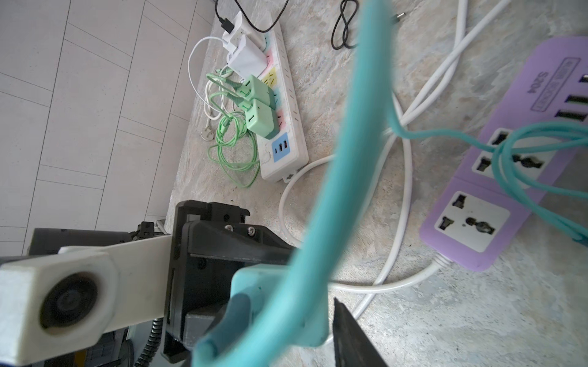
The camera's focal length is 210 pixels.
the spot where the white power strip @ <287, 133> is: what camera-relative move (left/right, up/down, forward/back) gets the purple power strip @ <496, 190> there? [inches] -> left by 6.0 inches, up by 3.3 inches, forward by 6.3 inches
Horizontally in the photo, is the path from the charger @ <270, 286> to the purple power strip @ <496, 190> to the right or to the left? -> right
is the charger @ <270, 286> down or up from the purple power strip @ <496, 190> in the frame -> down
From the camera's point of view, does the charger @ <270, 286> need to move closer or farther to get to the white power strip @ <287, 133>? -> farther
